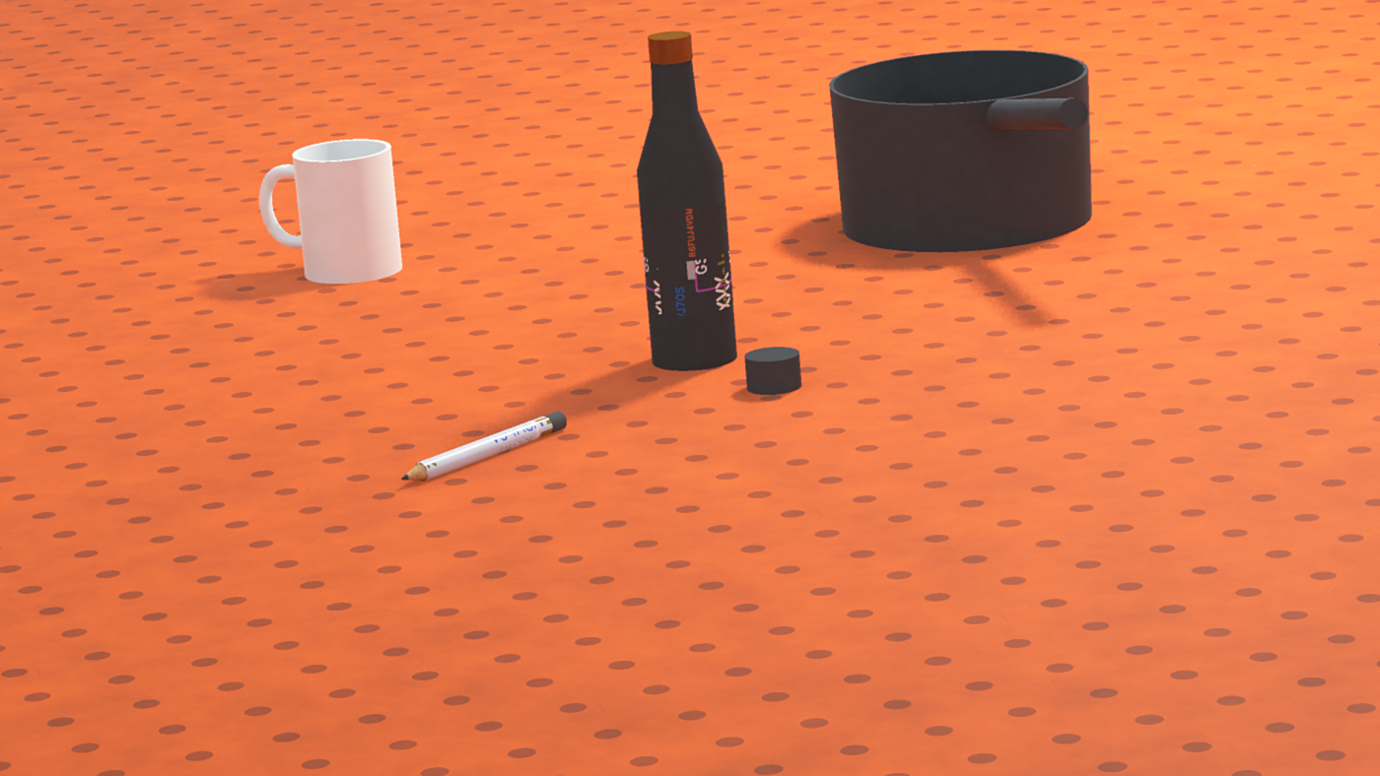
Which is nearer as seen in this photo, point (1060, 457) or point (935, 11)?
point (1060, 457)

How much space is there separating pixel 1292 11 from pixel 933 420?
135.2 centimetres

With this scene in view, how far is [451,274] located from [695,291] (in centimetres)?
38.7

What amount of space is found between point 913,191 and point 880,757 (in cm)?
108.0

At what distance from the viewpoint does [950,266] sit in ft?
10.552

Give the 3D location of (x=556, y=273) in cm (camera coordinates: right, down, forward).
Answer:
(-10.2, -8.8, 328.8)

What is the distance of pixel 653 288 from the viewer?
2.985 meters

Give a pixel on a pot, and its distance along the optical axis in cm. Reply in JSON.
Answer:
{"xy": [963, 150], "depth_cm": 323.3}

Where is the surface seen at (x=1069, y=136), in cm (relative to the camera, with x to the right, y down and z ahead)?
(28.8, -19.1, 327.0)

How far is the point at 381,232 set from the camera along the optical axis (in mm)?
3308

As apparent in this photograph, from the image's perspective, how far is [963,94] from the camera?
11.220 ft

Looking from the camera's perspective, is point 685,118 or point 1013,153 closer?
point 685,118

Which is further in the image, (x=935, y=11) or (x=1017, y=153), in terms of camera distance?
(x=935, y=11)

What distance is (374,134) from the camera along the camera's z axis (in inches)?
150.96

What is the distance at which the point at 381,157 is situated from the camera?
329.9cm

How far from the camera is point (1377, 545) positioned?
2.505 meters

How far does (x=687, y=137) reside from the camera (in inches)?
116.28

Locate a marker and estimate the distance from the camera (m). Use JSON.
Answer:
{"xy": [487, 447], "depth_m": 2.812}

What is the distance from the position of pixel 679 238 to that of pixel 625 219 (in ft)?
1.592
